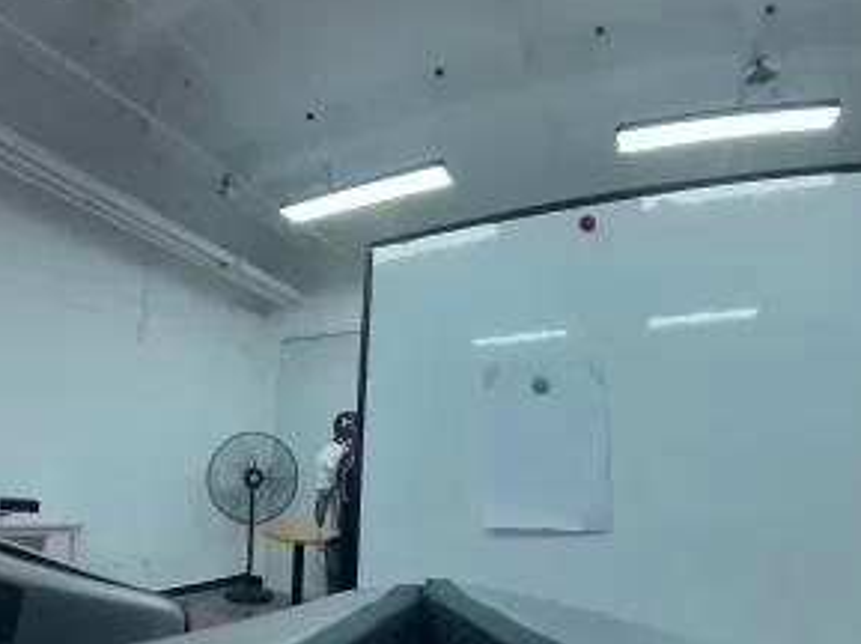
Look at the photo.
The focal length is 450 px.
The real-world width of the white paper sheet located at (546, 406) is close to 0.21 m.
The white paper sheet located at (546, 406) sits 0.74 m from the camera.
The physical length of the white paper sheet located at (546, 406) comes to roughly 0.29 m.
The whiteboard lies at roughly 0.59 m from the camera.
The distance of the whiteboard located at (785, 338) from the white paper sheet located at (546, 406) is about 0.40 m.
